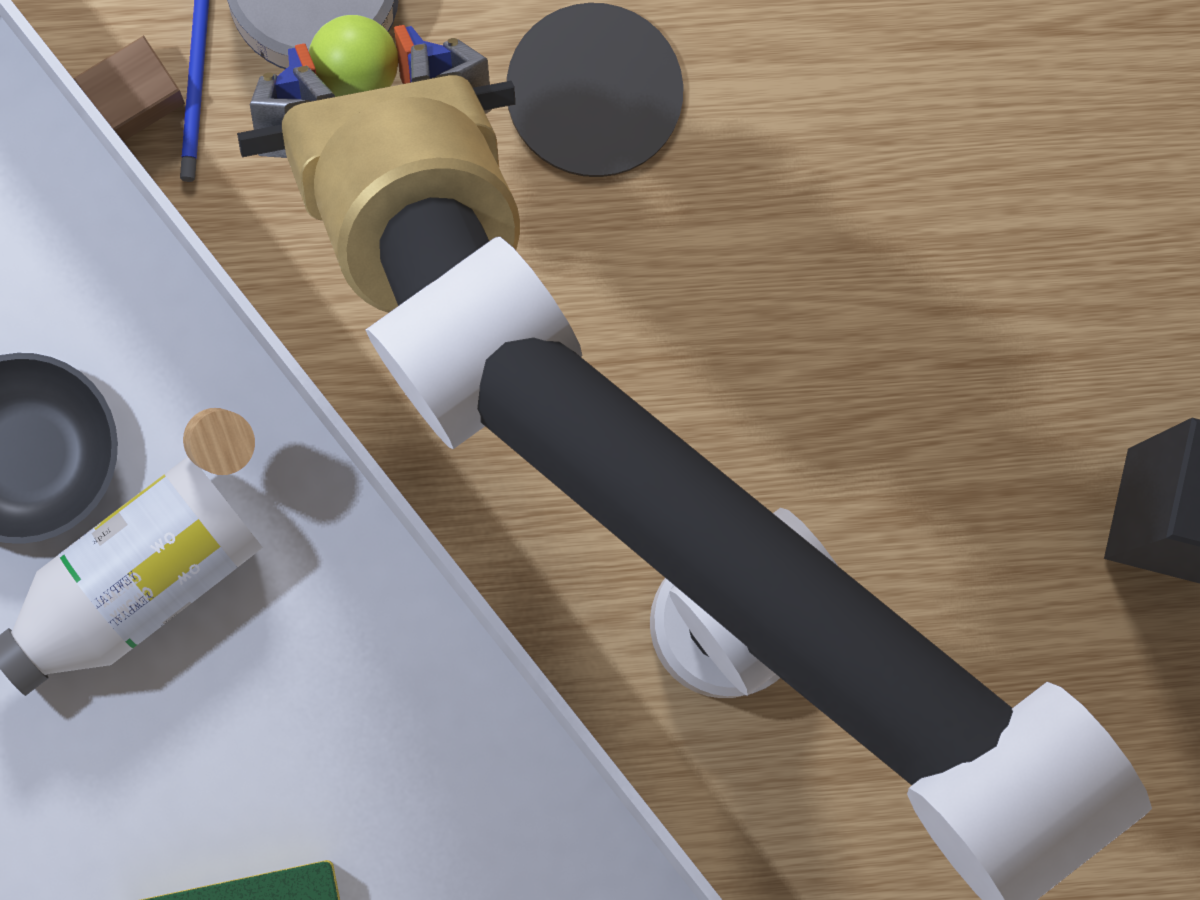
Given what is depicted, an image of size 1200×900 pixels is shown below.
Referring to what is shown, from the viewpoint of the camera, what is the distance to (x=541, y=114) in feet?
3.980

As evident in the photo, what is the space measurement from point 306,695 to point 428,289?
1.093ft

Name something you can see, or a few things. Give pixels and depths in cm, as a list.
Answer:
- ball (354,55): 105.6 cm
- coaster (595,89): 121.7 cm

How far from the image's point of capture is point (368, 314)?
3.931 feet

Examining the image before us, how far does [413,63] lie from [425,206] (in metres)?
0.121

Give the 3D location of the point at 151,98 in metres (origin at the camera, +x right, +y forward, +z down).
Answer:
(-0.217, 1.179, -0.170)

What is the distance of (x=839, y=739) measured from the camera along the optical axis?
1.185 metres

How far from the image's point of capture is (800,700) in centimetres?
118.6

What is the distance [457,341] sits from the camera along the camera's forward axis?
34.70 inches

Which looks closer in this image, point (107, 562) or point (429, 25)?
point (107, 562)

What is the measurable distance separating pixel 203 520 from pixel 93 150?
0.677ft

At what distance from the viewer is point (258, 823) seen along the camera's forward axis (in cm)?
115.9

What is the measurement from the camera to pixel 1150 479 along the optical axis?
1.152 metres

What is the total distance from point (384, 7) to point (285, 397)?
19.6cm

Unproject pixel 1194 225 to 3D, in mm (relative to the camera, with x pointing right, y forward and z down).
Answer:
(301, 1231, -114)

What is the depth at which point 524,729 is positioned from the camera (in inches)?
46.18

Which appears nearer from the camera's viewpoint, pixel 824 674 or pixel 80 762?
pixel 824 674

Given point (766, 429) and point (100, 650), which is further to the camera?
point (766, 429)
